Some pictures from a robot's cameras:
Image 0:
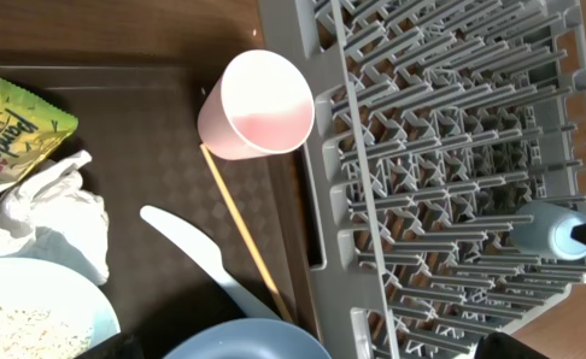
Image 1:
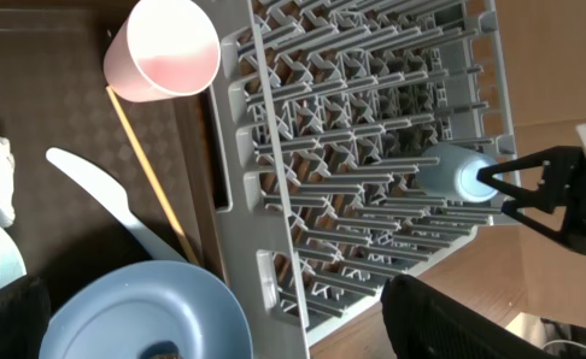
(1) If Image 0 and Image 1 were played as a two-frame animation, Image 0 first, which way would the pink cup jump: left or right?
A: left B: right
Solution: A
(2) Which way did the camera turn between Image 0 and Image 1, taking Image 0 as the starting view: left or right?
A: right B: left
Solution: A
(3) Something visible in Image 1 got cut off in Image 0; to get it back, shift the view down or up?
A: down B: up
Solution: A
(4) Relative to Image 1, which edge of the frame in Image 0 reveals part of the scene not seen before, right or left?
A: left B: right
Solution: A
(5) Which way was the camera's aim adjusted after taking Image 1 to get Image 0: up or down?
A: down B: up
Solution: B
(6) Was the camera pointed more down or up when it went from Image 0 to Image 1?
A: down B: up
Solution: A
